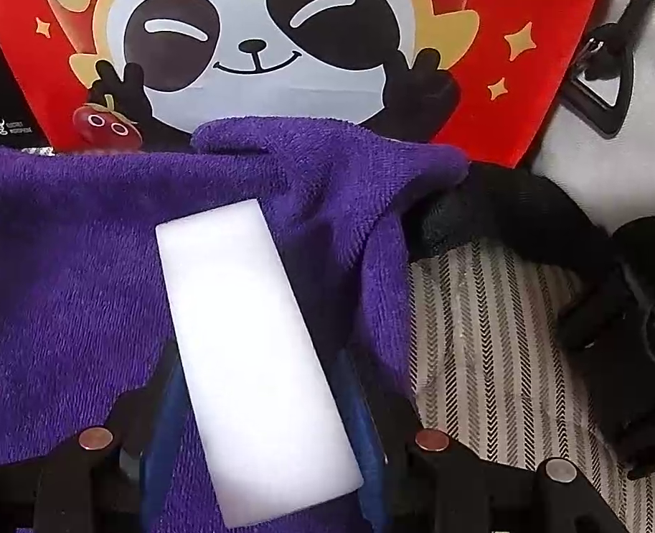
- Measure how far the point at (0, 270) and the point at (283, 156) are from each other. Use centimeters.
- about 13.2 centimeters
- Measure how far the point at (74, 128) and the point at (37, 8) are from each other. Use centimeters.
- about 6.1 centimeters
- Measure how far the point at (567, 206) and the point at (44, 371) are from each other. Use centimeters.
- about 21.6 centimeters
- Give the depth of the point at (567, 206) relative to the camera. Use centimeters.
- about 16.5 centimeters
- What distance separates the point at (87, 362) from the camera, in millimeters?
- about 139 millimeters
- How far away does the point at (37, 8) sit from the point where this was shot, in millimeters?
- about 116 millimeters
